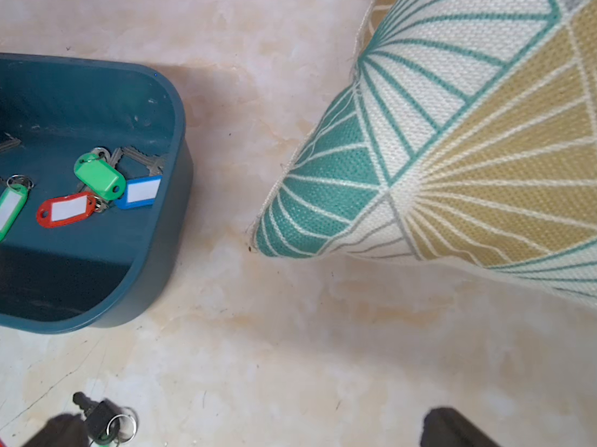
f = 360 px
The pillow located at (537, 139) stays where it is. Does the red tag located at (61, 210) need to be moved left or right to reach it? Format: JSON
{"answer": "right"}
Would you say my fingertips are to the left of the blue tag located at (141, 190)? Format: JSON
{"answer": false}
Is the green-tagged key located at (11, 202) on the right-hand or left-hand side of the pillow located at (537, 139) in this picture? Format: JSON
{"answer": "left"}
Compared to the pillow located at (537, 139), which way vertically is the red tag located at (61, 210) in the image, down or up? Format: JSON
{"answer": "down"}
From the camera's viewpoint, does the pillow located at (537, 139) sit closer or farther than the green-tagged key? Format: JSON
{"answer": "closer"}
